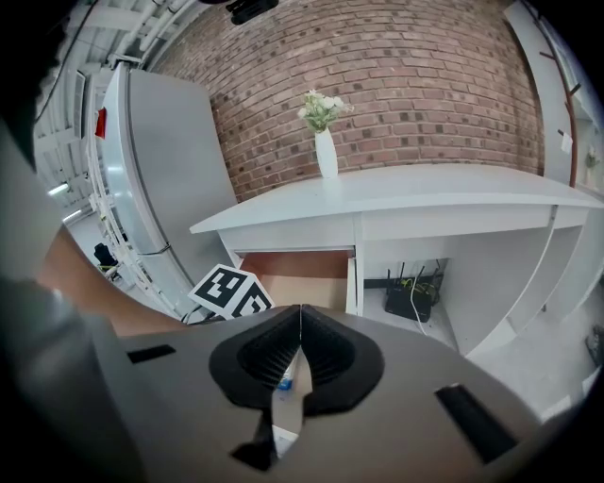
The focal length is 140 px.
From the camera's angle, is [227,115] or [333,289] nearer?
[333,289]

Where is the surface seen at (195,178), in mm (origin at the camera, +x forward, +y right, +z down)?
(551, -504, -291)

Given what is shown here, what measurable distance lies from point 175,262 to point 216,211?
1.095 feet

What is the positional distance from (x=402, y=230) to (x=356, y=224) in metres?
0.074

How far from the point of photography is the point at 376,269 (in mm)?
805

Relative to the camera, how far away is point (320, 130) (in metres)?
0.446

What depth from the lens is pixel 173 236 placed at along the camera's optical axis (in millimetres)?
449

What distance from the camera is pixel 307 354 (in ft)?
0.300

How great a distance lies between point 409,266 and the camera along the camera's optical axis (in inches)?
28.94

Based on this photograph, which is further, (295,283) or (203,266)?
(203,266)

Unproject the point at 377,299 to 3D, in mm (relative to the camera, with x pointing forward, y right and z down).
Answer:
(794, 466, 367)

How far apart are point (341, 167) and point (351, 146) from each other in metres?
0.111

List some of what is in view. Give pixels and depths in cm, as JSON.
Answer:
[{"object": "black router", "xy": [411, 300], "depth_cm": 68.0}]

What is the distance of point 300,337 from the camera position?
0.323 feet

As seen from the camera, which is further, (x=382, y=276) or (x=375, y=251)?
(x=382, y=276)

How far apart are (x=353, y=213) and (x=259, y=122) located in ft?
2.600

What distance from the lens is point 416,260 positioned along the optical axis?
2.287 feet

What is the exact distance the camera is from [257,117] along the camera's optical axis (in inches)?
24.06
